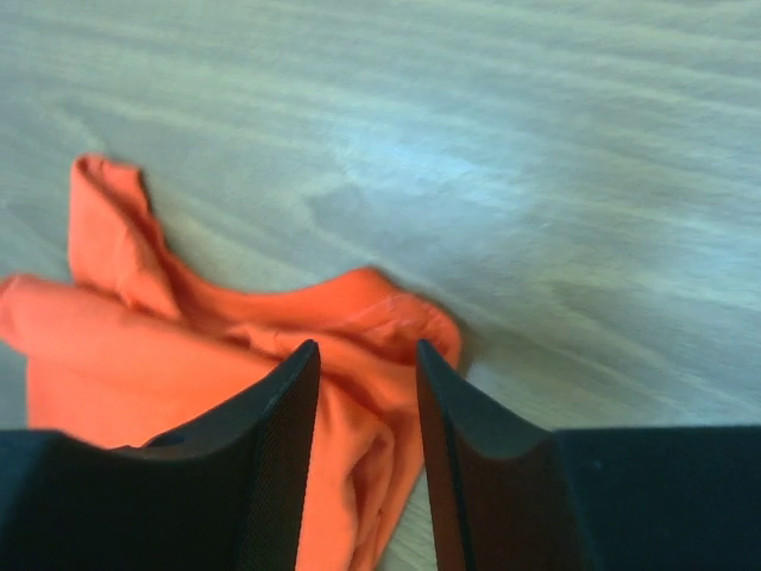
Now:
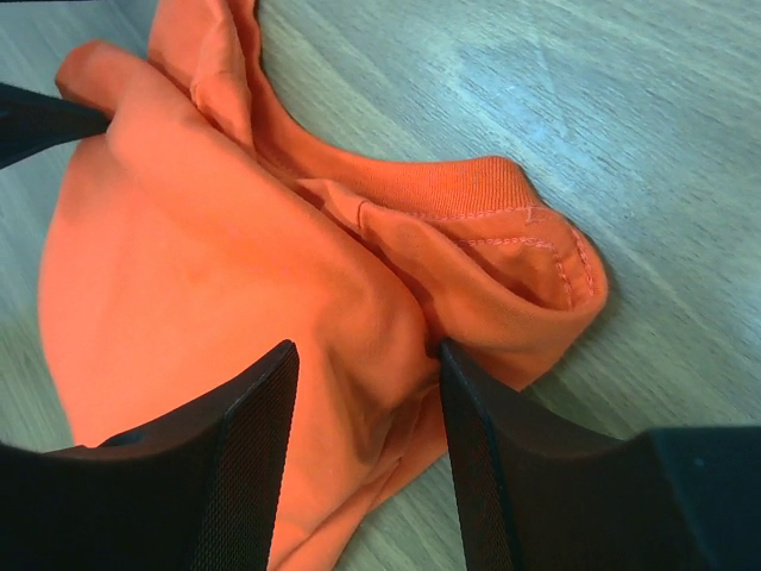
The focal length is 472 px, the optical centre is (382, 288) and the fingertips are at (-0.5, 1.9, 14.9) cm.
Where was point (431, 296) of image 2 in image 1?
[347, 383]
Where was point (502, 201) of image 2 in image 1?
[371, 298]
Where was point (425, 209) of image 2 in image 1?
[322, 320]
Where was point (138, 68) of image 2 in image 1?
[69, 293]
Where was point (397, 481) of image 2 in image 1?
[384, 531]
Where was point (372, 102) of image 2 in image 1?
[260, 252]
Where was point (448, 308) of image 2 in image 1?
[362, 388]
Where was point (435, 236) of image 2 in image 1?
[334, 338]
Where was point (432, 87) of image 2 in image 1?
[297, 231]
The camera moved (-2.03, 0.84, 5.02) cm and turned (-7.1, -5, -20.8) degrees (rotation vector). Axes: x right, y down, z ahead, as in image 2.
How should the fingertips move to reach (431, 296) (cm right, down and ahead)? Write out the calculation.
In image 1: (347, 383)
Lens distortion: small
Corrected for the turn = (347, 383) rotated by (7.1, 5, 20.8) degrees = (367, 313)
Parallax in x = 367 - 431 = -64 px
Pixels from centre = 367 - 382 = -15 px
Depth = (focal length × move right - pixels from centre × move ahead) / parallax = (472 × (-2.03) - (-15) × 5.02) / (-64) = (-958.16 - (-75.3)) / (-64) = -882.86 / (-64) = 13.8 cm
Right of the camera = (x - centre x) × depth / focal length = (431 - 382) × 13.8 / 472 = 1.4 cm
Down from the camera = (y - centre y) × depth / focal length = (296 - 288) × 13.8 / 472 = 0.2 cm
Offset = (right, down, depth) - fingertips = (1.4, 0.2, 13.8) - (-0.5, 1.9, 14.9) = (1.9, -1.7, -1.1) cm
If I closed now, would that point be between the fingertips? no
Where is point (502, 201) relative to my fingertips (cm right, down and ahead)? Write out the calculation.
In image 1: (371, 298)
Lens distortion: small
Corrected for the turn = (371, 298) rotated by (7.1, 5, 20.8) degrees = (419, 243)
Parallax in x = 419 - 502 = -83 px
Pixels from centre = 419 - 382 = 37 px
Depth = (focal length × move right - pixels from centre × move ahead) / parallax = (472 × (-2.03) - 37 × 5.02) / (-83) = (-958.16 - 185.74) / (-83) = -1143.9 / (-83) = 13.8 cm
Right of the camera = (x - centre x) × depth / focal length = (502 - 382) × 13.8 / 472 = 3.5 cm
Down from the camera = (y - centre y) × depth / focal length = (201 - 288) × 13.8 / 472 = -2.5 cm
Offset = (right, down, depth) - fingertips = (3.5, -2.5, 13.8) - (-0.5, 1.9, 14.9) = (4.0, -4.4, -1.1) cm
If I closed now, would that point be between the fingertips? no
